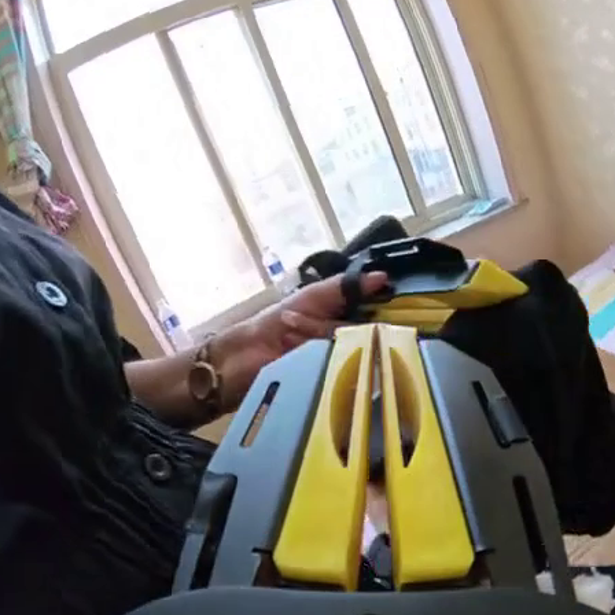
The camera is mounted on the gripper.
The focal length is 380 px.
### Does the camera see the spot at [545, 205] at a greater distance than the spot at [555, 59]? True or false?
true

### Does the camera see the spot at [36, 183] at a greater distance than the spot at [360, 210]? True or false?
false

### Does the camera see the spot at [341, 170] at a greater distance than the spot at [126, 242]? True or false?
true

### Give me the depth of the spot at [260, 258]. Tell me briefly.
Roughly 6.2 ft.

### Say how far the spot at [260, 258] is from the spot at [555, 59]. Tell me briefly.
They're about 6.1 ft apart.

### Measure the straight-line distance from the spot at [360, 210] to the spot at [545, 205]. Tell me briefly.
Approximately 3.9 ft.

